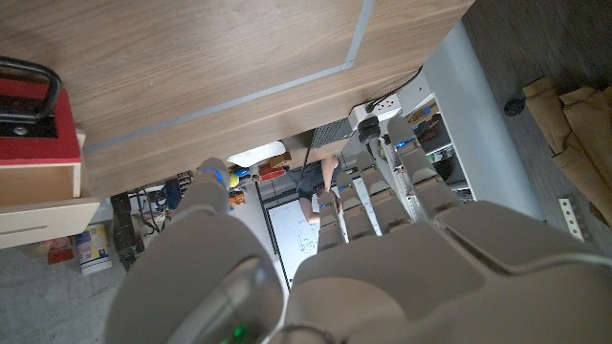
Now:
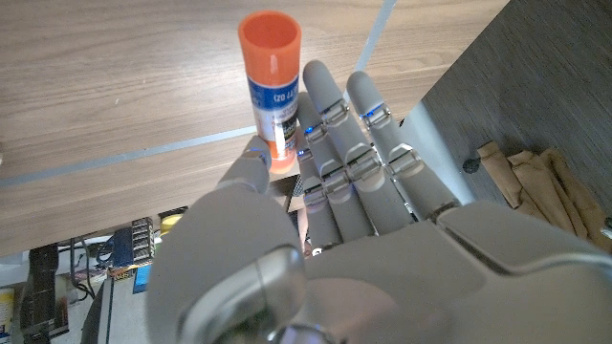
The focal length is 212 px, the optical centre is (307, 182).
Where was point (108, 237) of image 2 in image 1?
[161, 186]
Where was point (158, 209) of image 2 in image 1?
[196, 164]
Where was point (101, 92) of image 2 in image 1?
[140, 78]
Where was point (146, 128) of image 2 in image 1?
[177, 101]
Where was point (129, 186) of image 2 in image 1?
[171, 147]
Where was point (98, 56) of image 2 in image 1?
[133, 52]
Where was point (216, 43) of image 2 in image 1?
[221, 25]
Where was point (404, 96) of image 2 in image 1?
[421, 42]
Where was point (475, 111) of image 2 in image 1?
[531, 38]
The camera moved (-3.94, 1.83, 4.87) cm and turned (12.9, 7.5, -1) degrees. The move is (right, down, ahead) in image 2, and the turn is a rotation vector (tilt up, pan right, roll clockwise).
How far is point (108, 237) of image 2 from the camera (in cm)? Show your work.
In image 1: (161, 186)
Lens distortion: small
With the camera's turn undone = (161, 186) rotated by (-12.9, -7.5, 1) degrees = (110, 235)
Disparity in x = 110 − 108 = 2 px, too small to triangulate
Depth by eye ≈ 67.9 cm
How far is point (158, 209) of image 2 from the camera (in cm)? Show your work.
In image 1: (196, 164)
Lens distortion: small
With the camera's turn undone = (196, 164) rotated by (-12.9, -7.5, 1) degrees = (157, 210)
Disparity in x = 157 − 158 = -1 px, too small to triangulate
Depth by eye ≈ 52.6 cm
